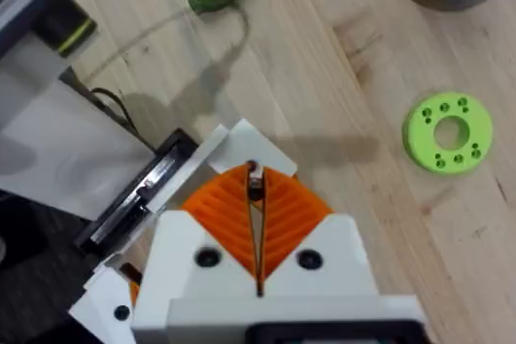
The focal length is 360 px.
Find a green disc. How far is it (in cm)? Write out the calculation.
Position in the image: (455, 106)
Edge pixels: (403, 133), (492, 133)
Apparent size = 492 - 403 = 89 px
Real size ~ 9.1 cm
Distance from the camera = focal length * real size / apparent size = 360 * 9.1 / 89 = 36.8 cm
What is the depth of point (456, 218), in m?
0.402
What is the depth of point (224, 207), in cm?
14.5
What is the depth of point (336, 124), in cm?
40.3
